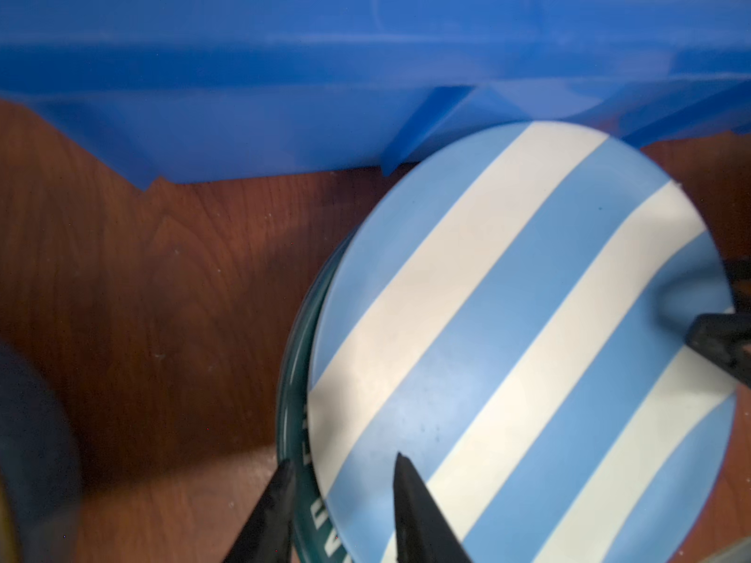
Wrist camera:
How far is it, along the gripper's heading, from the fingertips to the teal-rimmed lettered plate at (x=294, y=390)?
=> Still 28 mm.
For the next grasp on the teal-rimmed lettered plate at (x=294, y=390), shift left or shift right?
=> Pretty sure it's left.
